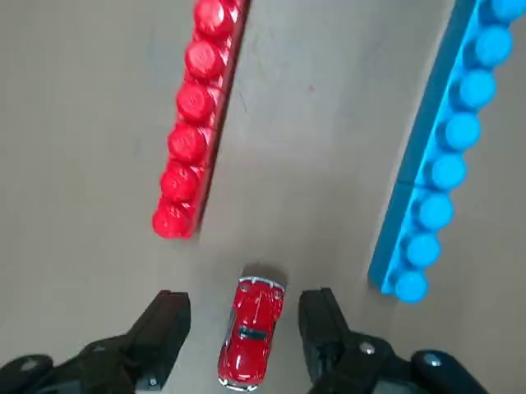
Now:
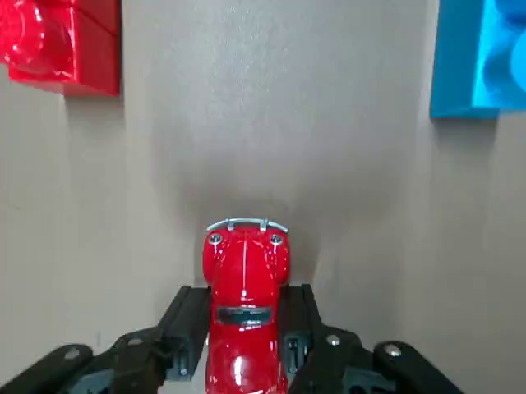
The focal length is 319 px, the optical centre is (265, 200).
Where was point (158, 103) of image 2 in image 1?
[219, 242]
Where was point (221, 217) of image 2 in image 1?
hidden
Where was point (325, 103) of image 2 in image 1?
[309, 263]
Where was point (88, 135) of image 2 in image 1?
[175, 250]
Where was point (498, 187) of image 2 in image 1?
[391, 326]
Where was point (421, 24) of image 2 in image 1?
[369, 235]
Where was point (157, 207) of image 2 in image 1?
[204, 296]
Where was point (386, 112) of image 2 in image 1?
[340, 275]
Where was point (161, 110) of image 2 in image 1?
[219, 246]
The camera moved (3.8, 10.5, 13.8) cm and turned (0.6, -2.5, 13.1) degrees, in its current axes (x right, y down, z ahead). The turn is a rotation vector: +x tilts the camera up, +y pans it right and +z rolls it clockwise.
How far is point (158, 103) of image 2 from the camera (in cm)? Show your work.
Same point in image 1: (219, 242)
Lens distortion: small
Without the rotation = (219, 242) rotated by (-0.6, 2.5, -13.1) degrees = (244, 253)
Shift in y = 253 - 103 = 150 px
Pixels from centre = 253 - 200 = 53 px
Depth = (focal length × move down - pixels from centre × move ahead) / shift = (319 × 10.5 - 53 × 13.8) / 150 = (3349.5 - 731.4) / 150 = 2618.1 / 150 = 17.5 cm
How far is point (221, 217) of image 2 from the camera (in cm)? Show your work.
Same point in image 1: hidden, so can't triangulate
Estimated depth ≈ 18.1 cm
